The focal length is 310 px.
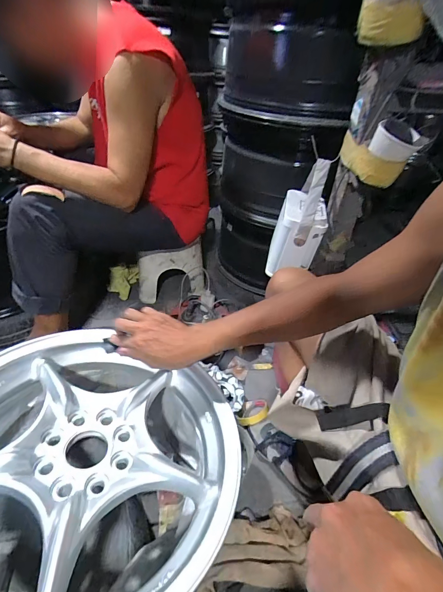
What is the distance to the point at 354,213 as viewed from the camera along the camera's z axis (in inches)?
27.49

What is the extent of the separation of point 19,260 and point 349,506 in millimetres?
710

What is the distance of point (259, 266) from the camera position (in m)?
1.092

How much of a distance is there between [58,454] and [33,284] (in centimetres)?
42.2

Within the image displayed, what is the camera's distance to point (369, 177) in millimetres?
582

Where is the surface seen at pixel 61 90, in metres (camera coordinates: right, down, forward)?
(-0.525, -0.673, 1.004)

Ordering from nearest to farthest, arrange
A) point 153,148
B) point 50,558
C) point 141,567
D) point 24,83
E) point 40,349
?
1. point 50,558
2. point 141,567
3. point 40,349
4. point 153,148
5. point 24,83

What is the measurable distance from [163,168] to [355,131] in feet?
1.483

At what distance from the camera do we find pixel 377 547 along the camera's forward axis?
0.591ft

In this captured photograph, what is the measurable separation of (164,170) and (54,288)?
39.6 centimetres

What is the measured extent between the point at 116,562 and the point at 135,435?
18.2cm

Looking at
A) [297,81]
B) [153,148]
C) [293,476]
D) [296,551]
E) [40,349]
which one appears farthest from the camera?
[297,81]

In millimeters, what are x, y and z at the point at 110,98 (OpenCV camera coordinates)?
(-225, -401, 621)

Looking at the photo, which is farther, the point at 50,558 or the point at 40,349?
the point at 40,349

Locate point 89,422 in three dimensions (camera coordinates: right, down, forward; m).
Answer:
(-0.195, 0.187, 0.452)

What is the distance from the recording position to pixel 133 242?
2.614ft

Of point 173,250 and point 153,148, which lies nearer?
point 153,148

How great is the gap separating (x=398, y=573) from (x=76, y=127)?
3.544ft

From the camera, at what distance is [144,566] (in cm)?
43.4

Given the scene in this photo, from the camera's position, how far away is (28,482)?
1.182 ft

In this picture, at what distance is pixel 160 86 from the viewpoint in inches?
25.56

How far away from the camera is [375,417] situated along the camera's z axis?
413mm

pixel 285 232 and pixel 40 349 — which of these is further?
pixel 285 232
